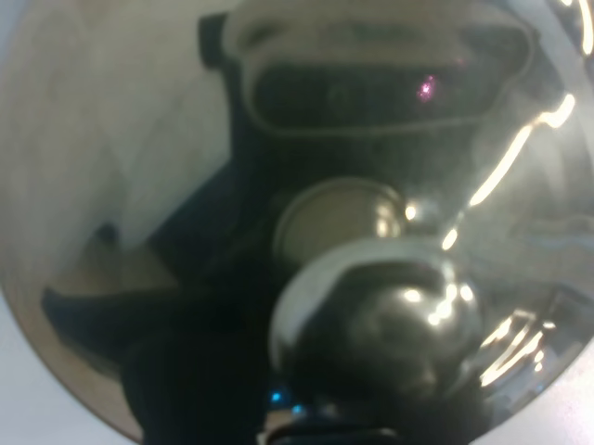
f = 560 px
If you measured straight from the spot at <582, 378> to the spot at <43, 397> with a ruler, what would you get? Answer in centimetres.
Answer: About 21.3 cm.
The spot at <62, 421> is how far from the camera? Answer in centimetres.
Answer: About 22.5 cm.
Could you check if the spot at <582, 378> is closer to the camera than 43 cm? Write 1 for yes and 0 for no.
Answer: 1
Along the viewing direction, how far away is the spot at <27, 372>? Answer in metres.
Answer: About 0.210 m.
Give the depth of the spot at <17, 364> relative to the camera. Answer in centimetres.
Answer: About 20.8 cm.
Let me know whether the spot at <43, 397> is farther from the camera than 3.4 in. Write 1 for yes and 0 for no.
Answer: 1
